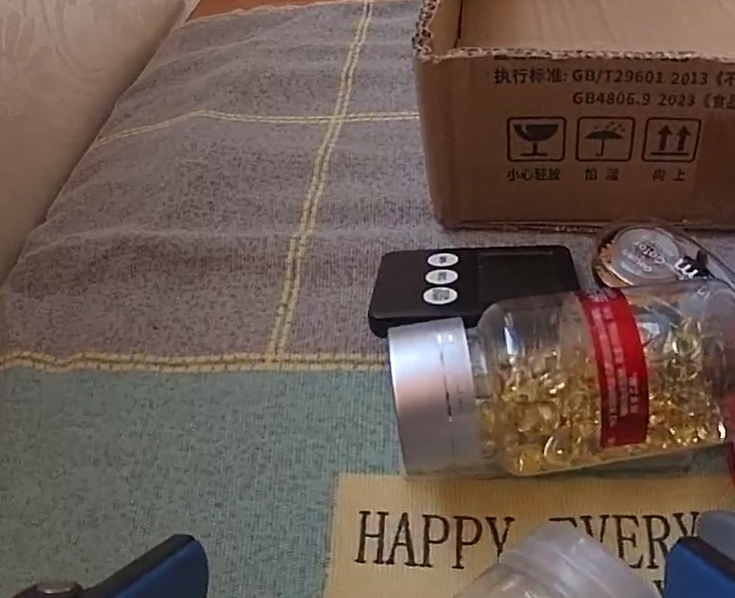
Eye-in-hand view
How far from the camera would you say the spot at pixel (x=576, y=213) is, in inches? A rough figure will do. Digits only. 10
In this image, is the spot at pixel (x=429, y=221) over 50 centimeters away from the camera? no
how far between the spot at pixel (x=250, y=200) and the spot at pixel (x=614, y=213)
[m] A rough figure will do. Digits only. 0.15
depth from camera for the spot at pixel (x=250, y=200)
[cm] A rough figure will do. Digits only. 30
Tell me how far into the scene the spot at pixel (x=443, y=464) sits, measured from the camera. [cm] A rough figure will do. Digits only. 17
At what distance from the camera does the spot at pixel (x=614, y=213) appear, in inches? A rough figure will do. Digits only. 10
